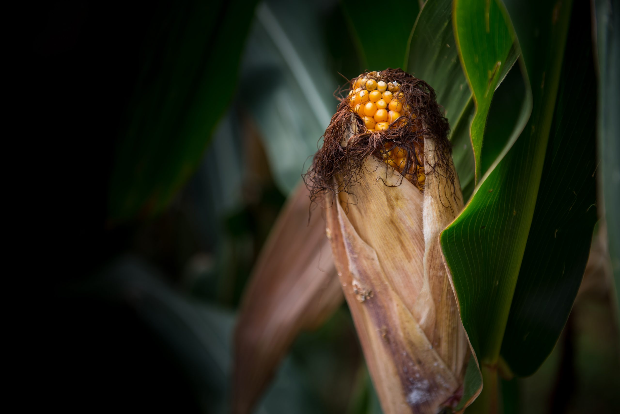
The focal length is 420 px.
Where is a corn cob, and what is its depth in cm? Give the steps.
Position in the image: (384, 118)
Opposite edges: (362, 74), (423, 190)
Span in pixels = sqrt((423 - 362)**2 + (190 - 74)**2) = 131 px
Real span ~ 5.2 cm
Distance = focal length * real span / span in pixels = 420 * 5.2 / 131 = 16.7 cm
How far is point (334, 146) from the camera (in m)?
0.176
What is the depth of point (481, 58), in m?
0.172
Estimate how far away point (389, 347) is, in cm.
18.0
